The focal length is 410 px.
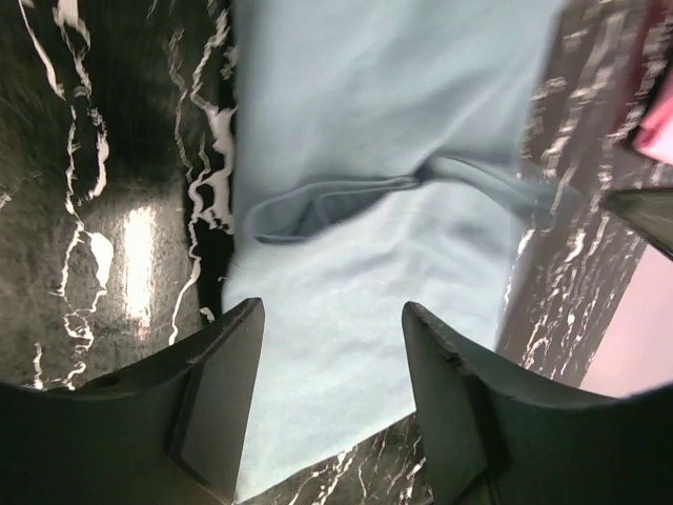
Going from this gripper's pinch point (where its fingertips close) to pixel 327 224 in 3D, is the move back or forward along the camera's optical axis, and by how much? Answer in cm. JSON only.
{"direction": "forward", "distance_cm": 7.7}

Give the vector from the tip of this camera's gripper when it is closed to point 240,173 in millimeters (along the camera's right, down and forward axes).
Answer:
(-45, -59, 46)

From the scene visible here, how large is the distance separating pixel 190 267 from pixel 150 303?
26mm

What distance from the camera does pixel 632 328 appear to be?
2.326ft

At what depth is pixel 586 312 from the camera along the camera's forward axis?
1.969 ft

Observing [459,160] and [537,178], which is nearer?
[459,160]

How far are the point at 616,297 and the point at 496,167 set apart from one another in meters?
0.496

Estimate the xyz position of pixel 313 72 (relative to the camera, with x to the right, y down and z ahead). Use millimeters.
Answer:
(-12, -90, 200)

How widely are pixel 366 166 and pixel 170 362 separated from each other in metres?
0.168

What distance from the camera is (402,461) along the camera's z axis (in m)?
0.441

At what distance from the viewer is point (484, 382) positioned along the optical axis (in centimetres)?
7.7

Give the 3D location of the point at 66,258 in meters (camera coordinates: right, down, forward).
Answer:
(-0.118, 0.001, 0.176)

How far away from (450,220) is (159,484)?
25.7 centimetres

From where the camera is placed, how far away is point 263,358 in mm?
244

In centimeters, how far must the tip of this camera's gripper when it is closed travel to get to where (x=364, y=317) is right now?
13.6

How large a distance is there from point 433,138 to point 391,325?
13.6 cm

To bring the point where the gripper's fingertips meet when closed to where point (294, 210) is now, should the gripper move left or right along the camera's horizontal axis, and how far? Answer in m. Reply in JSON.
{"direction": "left", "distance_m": 0.020}

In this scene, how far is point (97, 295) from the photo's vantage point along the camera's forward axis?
18.9cm

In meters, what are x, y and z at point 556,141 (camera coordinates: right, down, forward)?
(0.199, -0.104, 0.369)

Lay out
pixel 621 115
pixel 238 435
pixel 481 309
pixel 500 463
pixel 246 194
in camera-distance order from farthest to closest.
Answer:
pixel 621 115 → pixel 481 309 → pixel 246 194 → pixel 238 435 → pixel 500 463

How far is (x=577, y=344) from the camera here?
25.00 inches

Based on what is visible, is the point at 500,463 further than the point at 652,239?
No

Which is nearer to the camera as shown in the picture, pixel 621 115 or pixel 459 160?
pixel 459 160

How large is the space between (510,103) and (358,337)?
20.4 centimetres

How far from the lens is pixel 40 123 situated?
15.3 cm

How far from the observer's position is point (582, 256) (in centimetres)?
50.6

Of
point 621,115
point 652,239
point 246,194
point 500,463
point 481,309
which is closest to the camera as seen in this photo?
point 500,463
